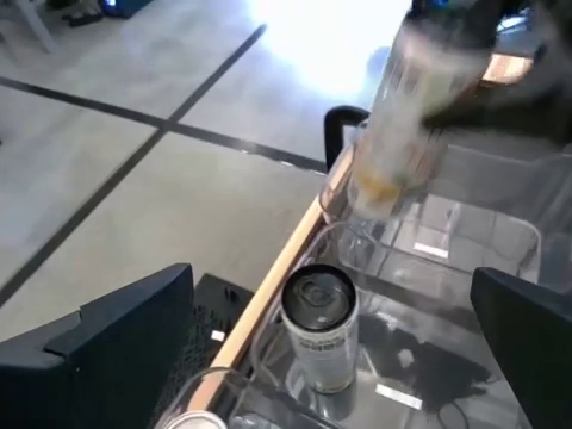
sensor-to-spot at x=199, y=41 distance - 259.0 cm
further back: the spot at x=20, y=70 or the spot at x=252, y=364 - The spot at x=20, y=70
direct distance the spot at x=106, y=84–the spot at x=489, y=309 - 270.9 cm
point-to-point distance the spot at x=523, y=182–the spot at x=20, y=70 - 315.9 cm
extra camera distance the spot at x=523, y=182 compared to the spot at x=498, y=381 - 7.3 cm
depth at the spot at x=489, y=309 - 9.6 cm
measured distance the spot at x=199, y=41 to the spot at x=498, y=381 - 269.9 cm
